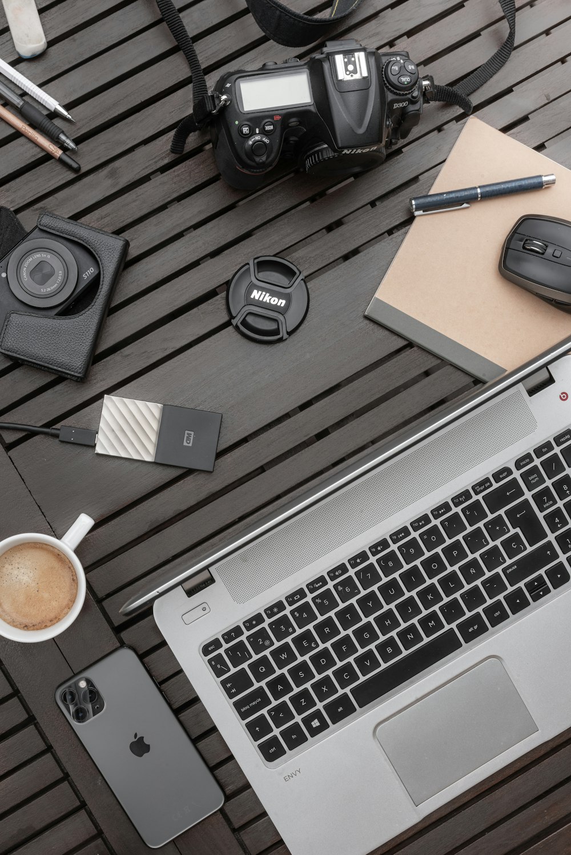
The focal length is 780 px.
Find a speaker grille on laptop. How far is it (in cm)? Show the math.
Location: (374, 497)
Endpoints: (225, 584), (528, 407)
Apparent span = sqrt((528 - 225)^2 + (584 - 407)^2) = 351 px
True span ≈ 26.1 cm
Depth = focal length * true span / apparent span = 780 * 26.1 / 351 = 58.0 cm
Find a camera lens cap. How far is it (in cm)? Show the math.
Location: (268, 298)
Endpoints: (259, 340), (275, 255)
Apparent span = sqrt((275 - 259)^2 + (340 - 255)^2) = 86 px
True span ≈ 6.8 cm
Depth = focal length * true span / apparent span = 780 * 6.8 / 86 = 61.7 cm
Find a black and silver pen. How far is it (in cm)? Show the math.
Location: (475, 194)
Endpoints: (410, 208), (554, 178)
Apparent span = sqrt((554 - 410)^2 + (208 - 178)^2) = 147 px
True span ≈ 11.6 cm
Depth = focal length * true span / apparent span = 780 * 11.6 / 147 = 61.6 cm
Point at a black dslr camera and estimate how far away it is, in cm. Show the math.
Location: (316, 113)
Endpoints: (213, 138), (425, 84)
Apparent span = sqrt((425 - 213)^2 + (138 - 84)^2) = 219 px
True span ≈ 15.8 cm
Depth = focal length * true span / apparent span = 780 * 15.8 / 219 = 56.3 cm
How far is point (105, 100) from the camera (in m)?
0.626
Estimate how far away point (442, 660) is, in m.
0.587
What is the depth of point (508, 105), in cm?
63.8
